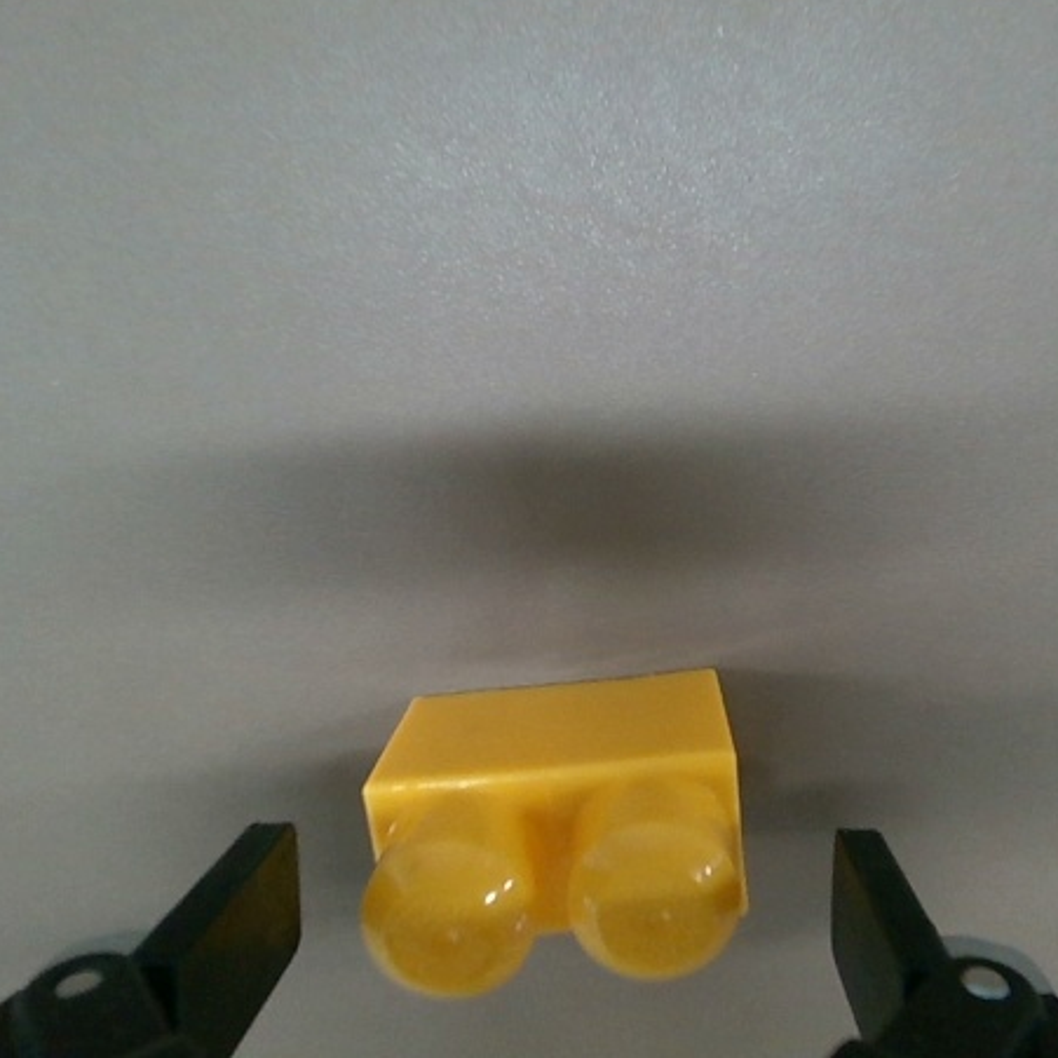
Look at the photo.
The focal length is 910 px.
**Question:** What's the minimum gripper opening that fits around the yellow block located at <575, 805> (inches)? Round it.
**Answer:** about 2 in

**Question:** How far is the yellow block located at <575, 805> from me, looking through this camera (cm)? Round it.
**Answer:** about 15 cm

